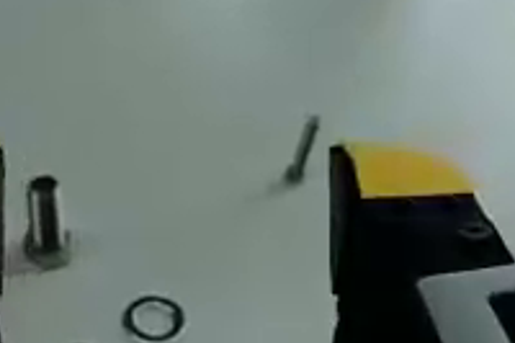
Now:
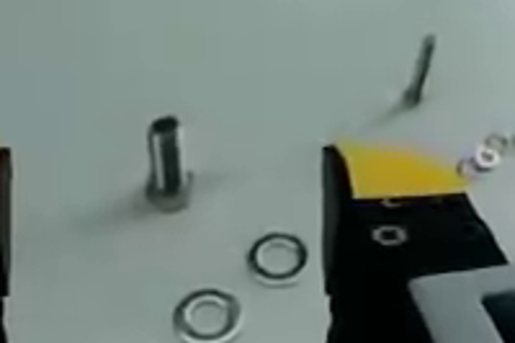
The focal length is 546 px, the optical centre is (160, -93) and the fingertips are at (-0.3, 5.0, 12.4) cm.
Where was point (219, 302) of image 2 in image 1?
out of view
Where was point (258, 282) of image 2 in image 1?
[134, 342]
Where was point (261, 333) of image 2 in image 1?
out of view
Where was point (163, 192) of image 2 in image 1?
[41, 249]
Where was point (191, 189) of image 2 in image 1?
[71, 248]
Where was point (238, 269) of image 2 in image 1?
[113, 328]
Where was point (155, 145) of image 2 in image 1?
[34, 203]
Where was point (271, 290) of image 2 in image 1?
out of view
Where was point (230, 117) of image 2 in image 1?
[110, 185]
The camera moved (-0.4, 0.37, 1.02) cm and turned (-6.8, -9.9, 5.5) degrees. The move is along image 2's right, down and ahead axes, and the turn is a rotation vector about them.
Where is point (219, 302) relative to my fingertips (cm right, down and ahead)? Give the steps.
Same point in image 1: out of view, so can't triangulate
Depth ≈ 23.4 cm
Right of the camera ≈ 3.2 cm
Down from the camera ≈ 21.0 cm
Offset = (right, down, depth) − fingertips = (3.2, 21.0, 23.4) − (-0.3, 5.0, 12.4) = (3.5, 16.0, 11.0) cm
Between the fingers? no
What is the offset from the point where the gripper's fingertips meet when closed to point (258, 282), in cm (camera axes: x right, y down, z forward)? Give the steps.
Same point in image 1: (134, 342)
Lens distortion: too large to triangulate
Depth ≈ 24.3 cm
Right of the camera ≈ 5.4 cm
Down from the camera ≈ 20.4 cm
Offset = (right, down, depth) − fingertips = (5.4, 20.4, 24.3) − (-0.3, 5.0, 12.4) = (5.7, 15.4, 11.9) cm
Between the fingers? no
